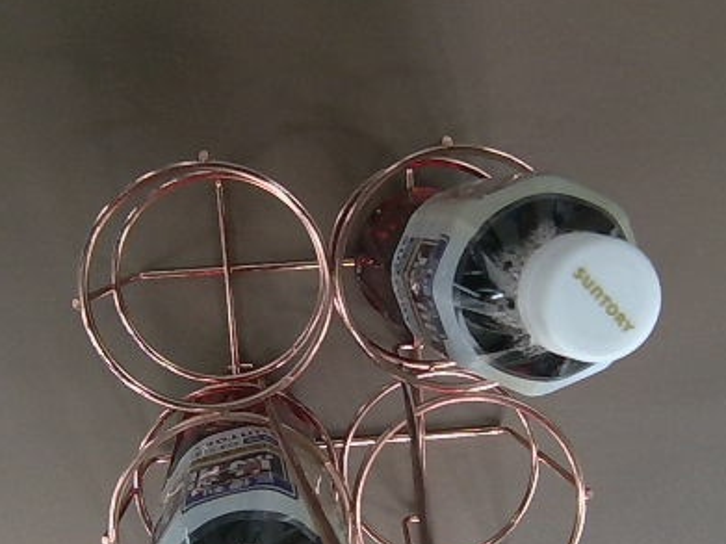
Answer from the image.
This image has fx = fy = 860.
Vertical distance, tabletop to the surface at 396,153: 0.0 centimetres
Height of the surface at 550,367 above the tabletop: 18.1 centimetres
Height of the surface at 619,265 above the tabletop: 21.3 centimetres
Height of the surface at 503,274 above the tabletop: 18.3 centimetres
